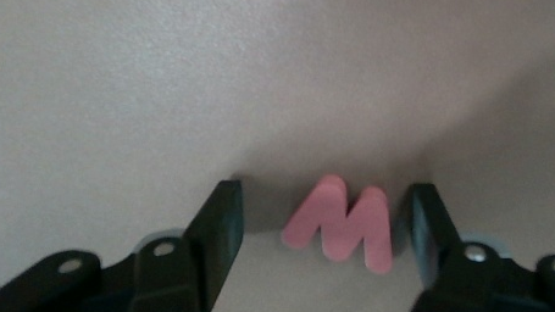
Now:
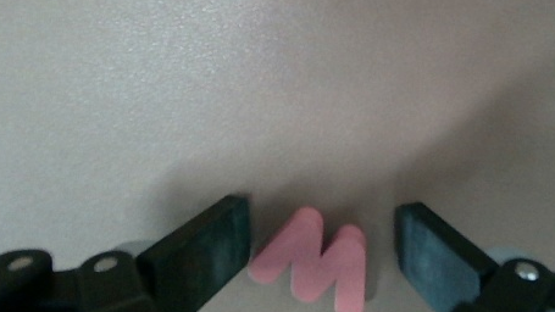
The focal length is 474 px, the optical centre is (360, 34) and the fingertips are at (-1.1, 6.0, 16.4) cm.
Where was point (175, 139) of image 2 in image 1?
[208, 112]
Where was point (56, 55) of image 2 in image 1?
[98, 34]
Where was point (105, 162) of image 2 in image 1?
[143, 133]
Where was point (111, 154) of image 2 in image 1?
[149, 125]
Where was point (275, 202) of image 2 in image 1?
[303, 171]
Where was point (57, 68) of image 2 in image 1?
[100, 45]
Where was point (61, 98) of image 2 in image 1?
[103, 73]
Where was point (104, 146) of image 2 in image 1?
[142, 118]
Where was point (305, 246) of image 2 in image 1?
[331, 210]
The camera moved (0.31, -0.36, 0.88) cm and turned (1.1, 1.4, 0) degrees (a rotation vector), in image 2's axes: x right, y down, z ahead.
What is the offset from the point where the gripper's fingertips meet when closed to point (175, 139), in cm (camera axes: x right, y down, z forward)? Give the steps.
Same point in image 1: (208, 112)
Lens distortion: small
Without the rotation = (208, 112) rotated by (-1.1, -1.4, 0) degrees = (195, 122)
Shift in x = 195 - 175 = 20 px
Pixels from centre = 195 - 360 = -165 px
Depth = (focal length * move right - pixels from centre * move ahead) / shift = (474 * 0.31 - (-165) * 0.88) / 20 = (146.94 - (-145.2)) / 20 = 292.14 / 20 = 14.6 cm
Right of the camera = (x - centre x) * depth / focal length = (175 - 360) * 14.6 / 474 = -5.7 cm
Down from the camera = (y - centre y) * depth / focal length = (139 - 34) * 14.6 / 474 = 3.2 cm
Offset = (right, down, depth) - fingertips = (-5.7, 3.2, 14.6) - (-1.1, 6.0, 16.4) = (-4.6, -2.8, -1.8) cm
If I closed now, would that point be between the fingertips? no
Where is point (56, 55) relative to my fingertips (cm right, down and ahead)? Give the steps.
Same point in image 1: (98, 34)
Lens distortion: small
Without the rotation = (98, 34) rotated by (-1.1, -1.4, 0) degrees = (83, 43)
Shift in x = 83 - 56 = 27 px
Pixels from centre = 83 - 360 = -277 px
Depth = (focal length * move right - pixels from centre * move ahead) / shift = (474 * 0.31 - (-277) * 0.88) / 27 = (146.94 - (-243.76)) / 27 = 390.7 / 27 = 14.5 cm
Right of the camera = (x - centre x) * depth / focal length = (56 - 360) * 14.5 / 474 = -9.3 cm
Down from the camera = (y - centre y) * depth / focal length = (55 - 34) * 14.5 / 474 = 0.6 cm
Offset = (right, down, depth) - fingertips = (-9.3, 0.6, 14.5) - (-1.1, 6.0, 16.4) = (-8.2, -5.4, -1.9) cm
If I closed now, would that point be between the fingertips? no
